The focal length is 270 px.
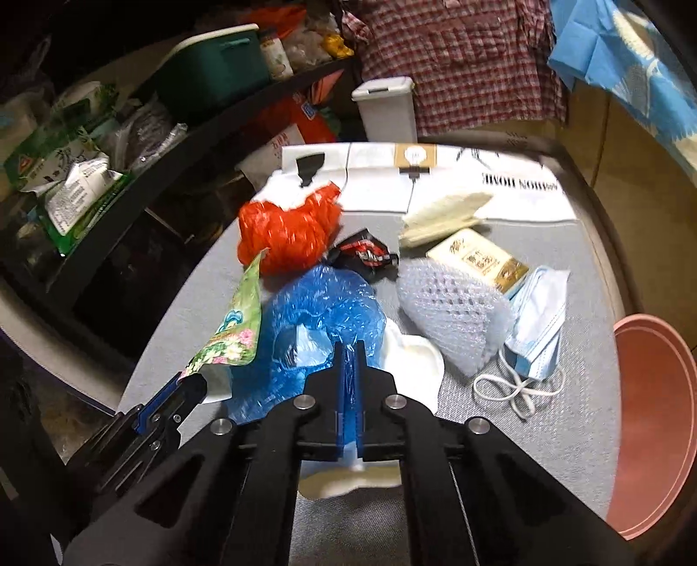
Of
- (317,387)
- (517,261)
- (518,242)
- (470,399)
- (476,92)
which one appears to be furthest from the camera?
(476,92)

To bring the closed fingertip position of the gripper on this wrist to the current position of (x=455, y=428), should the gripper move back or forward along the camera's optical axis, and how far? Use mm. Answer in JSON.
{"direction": "back", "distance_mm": 60}

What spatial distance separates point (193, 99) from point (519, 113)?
104.2cm

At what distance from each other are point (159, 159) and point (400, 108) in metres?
0.756

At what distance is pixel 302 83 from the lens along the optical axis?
52.5 cm

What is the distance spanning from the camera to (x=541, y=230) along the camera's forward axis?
8.72 inches

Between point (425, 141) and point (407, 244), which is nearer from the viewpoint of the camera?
point (407, 244)

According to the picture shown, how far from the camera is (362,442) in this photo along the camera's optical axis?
0.210 feet

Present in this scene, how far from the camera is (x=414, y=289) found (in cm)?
18.1

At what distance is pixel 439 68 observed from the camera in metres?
0.702

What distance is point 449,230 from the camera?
8.90 inches

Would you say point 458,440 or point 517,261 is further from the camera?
point 517,261

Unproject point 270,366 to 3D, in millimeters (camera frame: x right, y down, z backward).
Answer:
(-48, 51, -157)

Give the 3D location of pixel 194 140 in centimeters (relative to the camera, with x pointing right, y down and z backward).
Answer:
(-22.6, -21.1, -30.2)

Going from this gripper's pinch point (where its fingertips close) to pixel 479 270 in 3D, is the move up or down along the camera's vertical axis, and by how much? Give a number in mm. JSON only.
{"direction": "up", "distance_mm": 48}

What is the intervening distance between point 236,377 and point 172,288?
393 mm

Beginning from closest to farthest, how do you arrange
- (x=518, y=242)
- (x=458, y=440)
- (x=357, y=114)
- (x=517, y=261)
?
1. (x=458, y=440)
2. (x=517, y=261)
3. (x=518, y=242)
4. (x=357, y=114)

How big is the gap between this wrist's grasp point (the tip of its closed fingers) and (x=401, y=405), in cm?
5.7

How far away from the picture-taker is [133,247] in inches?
14.03

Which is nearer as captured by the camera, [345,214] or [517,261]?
[517,261]

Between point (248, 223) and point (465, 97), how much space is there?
100.1 centimetres

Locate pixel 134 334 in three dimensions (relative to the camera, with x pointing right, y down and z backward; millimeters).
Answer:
(-318, 74, -300)

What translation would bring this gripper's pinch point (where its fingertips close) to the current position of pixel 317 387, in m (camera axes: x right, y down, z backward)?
(-0.012, -0.001, 0.041)

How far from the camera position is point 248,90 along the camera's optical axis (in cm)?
40.9

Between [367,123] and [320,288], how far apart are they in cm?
83.5

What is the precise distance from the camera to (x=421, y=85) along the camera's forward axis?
2.566 feet

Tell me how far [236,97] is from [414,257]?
0.455m
